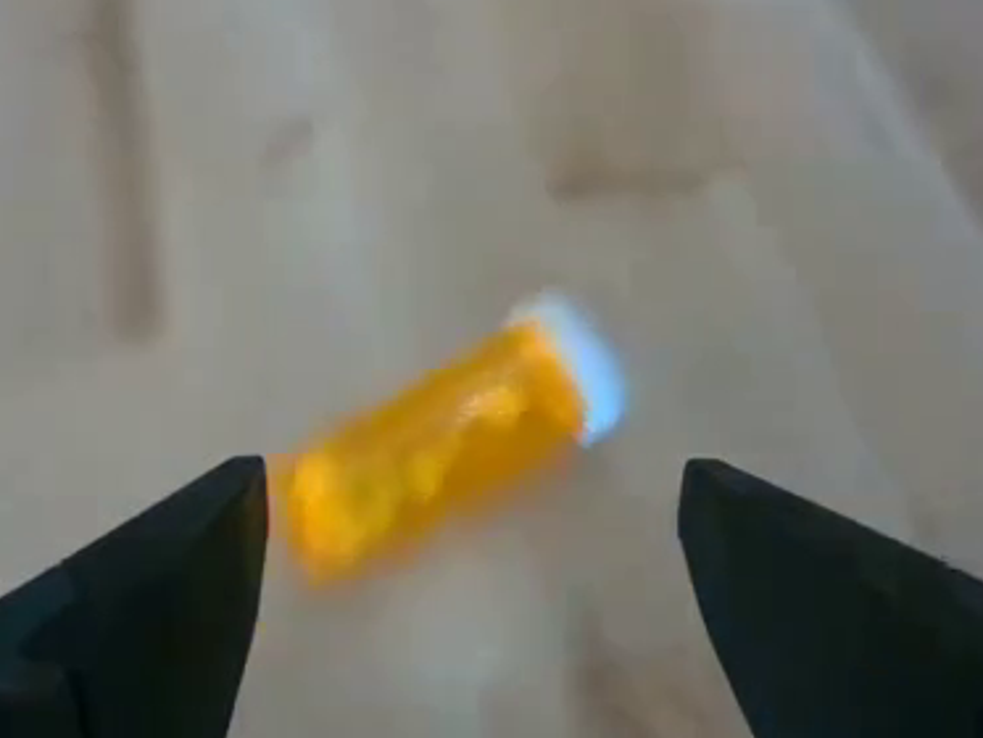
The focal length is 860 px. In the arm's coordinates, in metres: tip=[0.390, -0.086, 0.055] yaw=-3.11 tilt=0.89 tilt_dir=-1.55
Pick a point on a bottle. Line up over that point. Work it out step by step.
Bottle: at (425, 457)
Where the gripper would land: (457, 591)
Gap right in the image ≈ -0.006 m
Gap up in the image ≈ 0.019 m
Image right, in the arm's axes = (cos(yaw), sin(yaw)) = (cos(-3.11), sin(-3.11)) = (-1.000, -0.032)
Image up, in the arm's axes = (-sin(yaw), cos(yaw)) = (0.032, -1.000)
Move = gap right × image right + gap up × image up = -0.006 × (-1.000, -0.032) + 0.019 × (0.032, -1.000) = (0.007, -0.019) m
New position = tip + move = (0.390, -0.086) + (0.007, -0.019) = (0.397, -0.105) m
Distance to move = √(0.007² + (-0.019)²) = 0.02025 m
Already lined up (within 0.02 m)? 0.02025 ≥ 0.02, so no
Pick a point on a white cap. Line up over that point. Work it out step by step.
White cap: at (546, 309)
Where the gripper would land: (457, 591)
Gap right in the image ≈ 0.020 m
Gap up in the image ≈ 0.055 m
Image right, in the arm's axes = (cos(yaw), sin(yaw)) = (cos(-3.11), sin(-3.11)) = (-1.000, -0.032)
Image up, in the arm's axes = (-sin(yaw), cos(yaw)) = (0.032, -1.000)
Move = gap right × image right + gap up × image up = 0.020 × (-1.000, -0.032) + 0.055 × (0.032, -1.000) = (-0.018, -0.056) m
New position = tip + move = (0.390, -0.086) + (-0.018, -0.056) = (0.372, -0.142) m
Distance to move = √((-0.018)² + (-0.056)²) = 0.059 m
Already lined up (within 0.02 m)? 0.059 ≥ 0.02, so no
